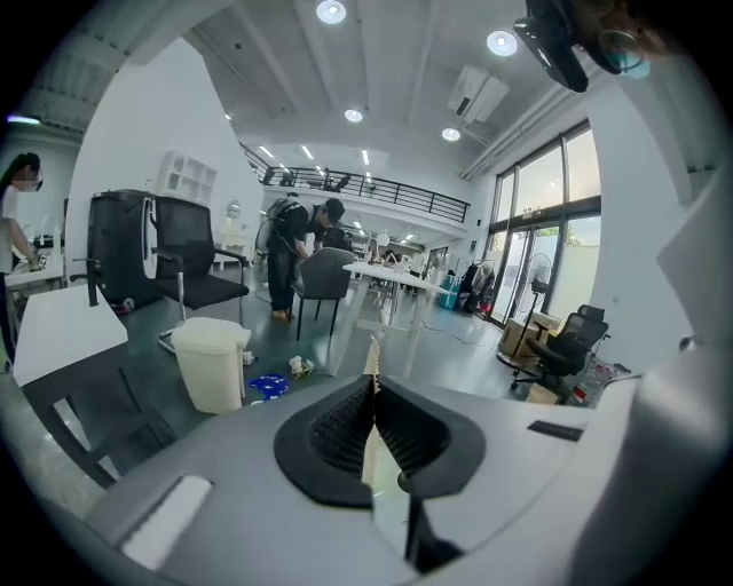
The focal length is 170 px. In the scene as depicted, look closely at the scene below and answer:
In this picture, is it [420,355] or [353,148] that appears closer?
[420,355]

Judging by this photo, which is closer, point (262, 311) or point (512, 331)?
point (262, 311)

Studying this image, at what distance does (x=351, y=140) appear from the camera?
4728 millimetres

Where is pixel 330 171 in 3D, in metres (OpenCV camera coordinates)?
(-1.343, -4.301, 5.399)

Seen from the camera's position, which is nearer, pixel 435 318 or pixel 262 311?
pixel 262 311

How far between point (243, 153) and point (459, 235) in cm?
630.7

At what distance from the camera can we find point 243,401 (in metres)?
0.66

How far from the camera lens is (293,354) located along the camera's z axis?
116.8 centimetres

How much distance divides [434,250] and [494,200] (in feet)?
9.57

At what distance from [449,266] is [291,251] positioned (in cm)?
544.0

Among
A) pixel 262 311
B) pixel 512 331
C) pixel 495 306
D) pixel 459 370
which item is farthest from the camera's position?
pixel 495 306

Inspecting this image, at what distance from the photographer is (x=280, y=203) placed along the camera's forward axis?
1.44 metres

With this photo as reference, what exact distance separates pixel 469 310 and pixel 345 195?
4977mm

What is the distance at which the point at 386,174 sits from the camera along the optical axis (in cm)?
524.8

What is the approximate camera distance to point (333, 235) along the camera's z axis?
261.1cm

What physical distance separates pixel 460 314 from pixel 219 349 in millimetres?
4395

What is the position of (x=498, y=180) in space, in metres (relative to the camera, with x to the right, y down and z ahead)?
(3.851, -3.270, 3.852)

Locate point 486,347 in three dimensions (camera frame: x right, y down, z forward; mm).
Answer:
(1675, 803, 2112)

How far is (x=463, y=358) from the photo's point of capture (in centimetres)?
168.1

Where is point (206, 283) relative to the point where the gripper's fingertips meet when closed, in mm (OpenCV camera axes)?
(-1076, -104, 792)

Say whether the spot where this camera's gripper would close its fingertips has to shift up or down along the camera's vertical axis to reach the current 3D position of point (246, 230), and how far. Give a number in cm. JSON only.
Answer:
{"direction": "up", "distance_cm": 154.9}

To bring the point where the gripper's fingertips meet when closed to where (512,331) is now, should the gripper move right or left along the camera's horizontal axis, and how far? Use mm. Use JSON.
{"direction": "right", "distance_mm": 2119}

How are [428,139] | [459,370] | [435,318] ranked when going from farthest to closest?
[428,139], [435,318], [459,370]

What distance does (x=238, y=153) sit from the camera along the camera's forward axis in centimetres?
250.4

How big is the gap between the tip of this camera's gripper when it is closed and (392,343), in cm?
174.2

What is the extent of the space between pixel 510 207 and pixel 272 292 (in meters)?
5.47

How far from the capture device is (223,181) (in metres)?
2.44
